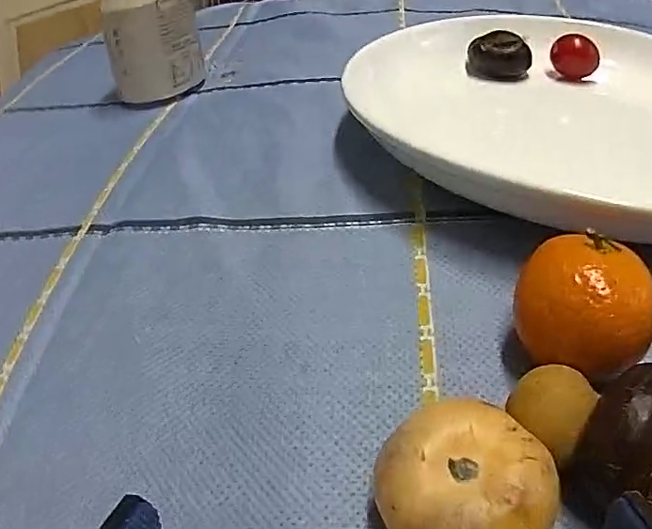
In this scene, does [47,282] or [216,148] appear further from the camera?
[216,148]

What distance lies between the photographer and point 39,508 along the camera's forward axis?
151mm

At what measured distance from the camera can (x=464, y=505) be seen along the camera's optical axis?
113mm

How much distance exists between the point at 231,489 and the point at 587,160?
221mm

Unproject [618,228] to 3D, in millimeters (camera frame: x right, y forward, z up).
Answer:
(102, 185, 15)

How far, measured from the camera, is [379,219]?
0.243 metres

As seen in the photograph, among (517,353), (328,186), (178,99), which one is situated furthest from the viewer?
(178,99)

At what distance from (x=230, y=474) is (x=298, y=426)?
0.025 meters

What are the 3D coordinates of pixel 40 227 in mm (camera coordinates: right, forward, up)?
(-146, 272, 22)

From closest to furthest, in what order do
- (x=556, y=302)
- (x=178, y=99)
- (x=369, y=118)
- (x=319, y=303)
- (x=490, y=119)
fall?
(x=556, y=302) < (x=319, y=303) < (x=369, y=118) < (x=490, y=119) < (x=178, y=99)

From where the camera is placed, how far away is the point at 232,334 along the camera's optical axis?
0.200 metres

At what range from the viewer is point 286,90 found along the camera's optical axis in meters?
0.368

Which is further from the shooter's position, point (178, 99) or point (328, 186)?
point (178, 99)

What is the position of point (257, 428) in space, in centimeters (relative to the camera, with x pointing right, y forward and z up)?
(-2.1, 16.8, -4.9)

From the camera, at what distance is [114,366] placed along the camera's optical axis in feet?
0.636

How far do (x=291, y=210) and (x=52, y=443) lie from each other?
0.459 ft

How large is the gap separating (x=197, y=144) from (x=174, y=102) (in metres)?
0.081

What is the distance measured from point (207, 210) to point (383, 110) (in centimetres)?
9.9

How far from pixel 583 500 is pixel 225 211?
0.191m

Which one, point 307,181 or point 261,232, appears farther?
point 307,181

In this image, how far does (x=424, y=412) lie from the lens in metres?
0.133

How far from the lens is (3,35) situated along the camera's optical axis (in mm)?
1199

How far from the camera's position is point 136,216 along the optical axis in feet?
0.880
